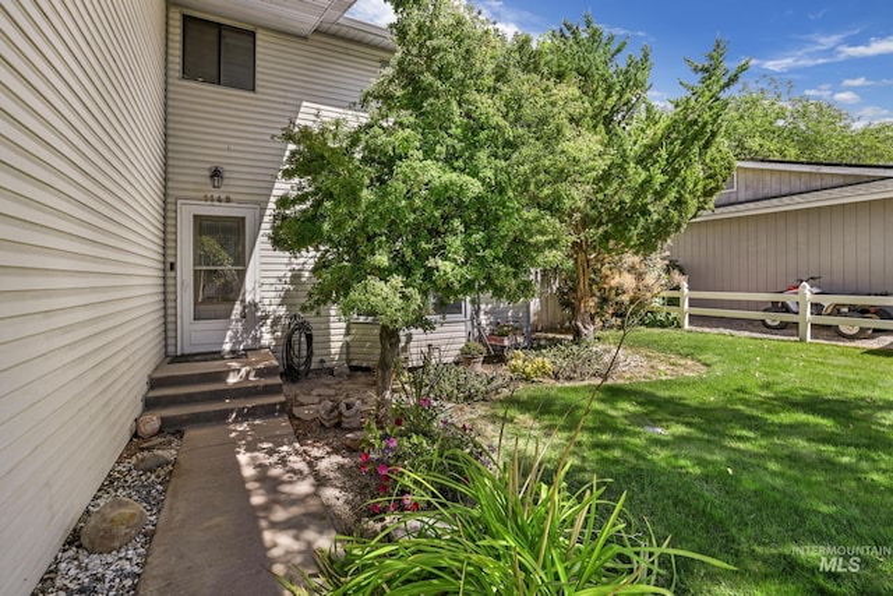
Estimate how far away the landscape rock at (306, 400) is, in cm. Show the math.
Endpoints: (295, 398), (320, 401)
Actual span ~ 32.8 cm
Apparent span = sqrt((320 - 295)**2 + (401 - 398)**2) = 25 px
Focal length ~ 440 px
Distance from the camera = focal length * actual span / apparent span = 440 * 32.8 / 25 = 577.3 cm
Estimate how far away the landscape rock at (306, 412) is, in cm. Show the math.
Endpoints: (292, 413), (318, 413)
Actual span ~ 30.0 cm
Apparent span = 318 - 292 = 26 px
Distance from the camera = focal length * actual span / apparent span = 440 * 30.0 / 26 = 507.7 cm
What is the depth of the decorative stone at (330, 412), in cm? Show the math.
Endpoints: (329, 400), (329, 427)
Actual span ~ 30.2 cm
Apparent span = 427 - 400 = 27 px
Distance from the camera = focal length * actual span / apparent span = 440 * 30.2 / 27 = 492.1 cm
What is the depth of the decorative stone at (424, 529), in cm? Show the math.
Endpoints: (390, 531), (452, 527)
Actual span ~ 31.7 cm
Apparent span = sqrt((452 - 390)**2 + (531 - 527)**2) = 62 px
Distance from the camera = focal length * actual span / apparent span = 440 * 31.7 / 62 = 225.0 cm
